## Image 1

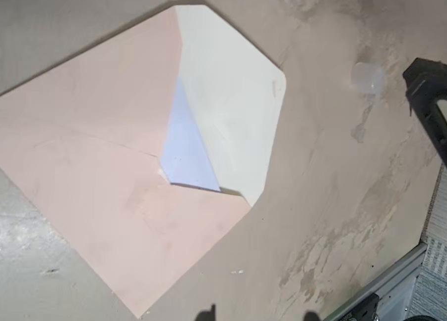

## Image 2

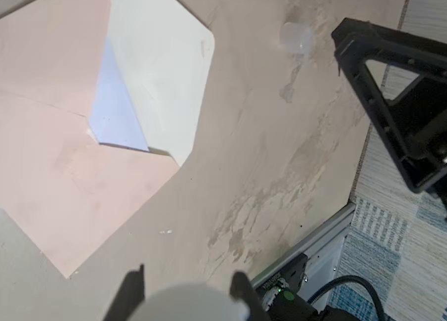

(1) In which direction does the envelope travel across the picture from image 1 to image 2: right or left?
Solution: left
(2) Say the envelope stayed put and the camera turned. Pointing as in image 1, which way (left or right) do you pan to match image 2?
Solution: right
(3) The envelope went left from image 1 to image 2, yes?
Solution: yes
